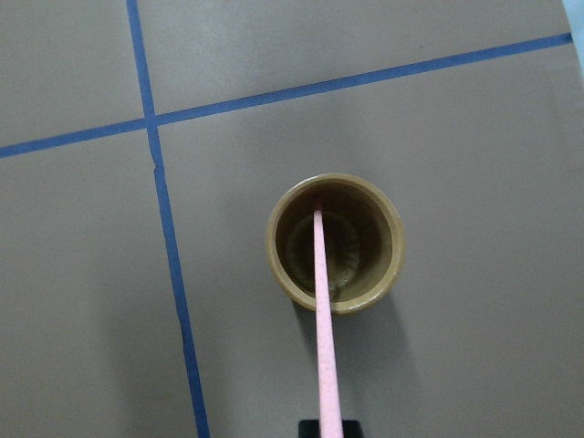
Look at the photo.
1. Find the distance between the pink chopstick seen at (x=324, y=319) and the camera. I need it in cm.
About 18.4 cm.
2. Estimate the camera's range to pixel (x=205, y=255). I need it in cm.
37.7 cm or so.
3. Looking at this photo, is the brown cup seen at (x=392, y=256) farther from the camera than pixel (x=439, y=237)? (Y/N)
N.
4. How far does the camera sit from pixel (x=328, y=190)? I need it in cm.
Around 27.5 cm.
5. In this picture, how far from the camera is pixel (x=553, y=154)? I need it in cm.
Its depth is about 38.1 cm.
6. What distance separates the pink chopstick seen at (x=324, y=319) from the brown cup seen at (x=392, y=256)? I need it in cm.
It's about 8.2 cm.
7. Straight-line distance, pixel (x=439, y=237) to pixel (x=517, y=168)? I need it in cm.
That's roughly 9.6 cm.
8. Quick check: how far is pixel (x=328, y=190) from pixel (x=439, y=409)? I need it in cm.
It comes to 22.3 cm.
